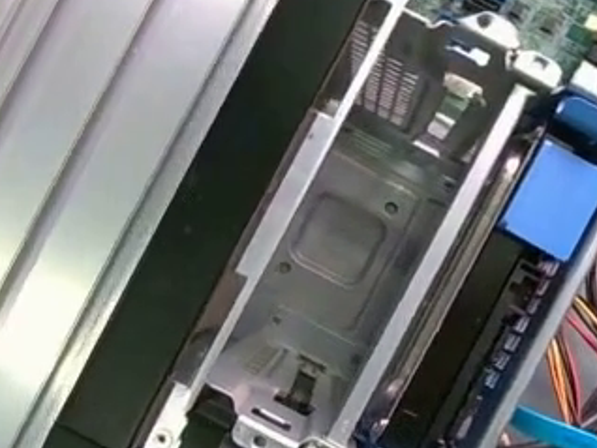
Operator: ok so pixel (72, 192) and pixel (539, 253), which one is further away from the camera in this shot
Robot: Pixel (72, 192)
Operator: Camera distance of the disk seen at (556, 195)? Roughly is fine.
Robot: 8 inches
Operator: Camera-to-pixel (132, 293) range? Roughly is fine.
Robot: 7 inches
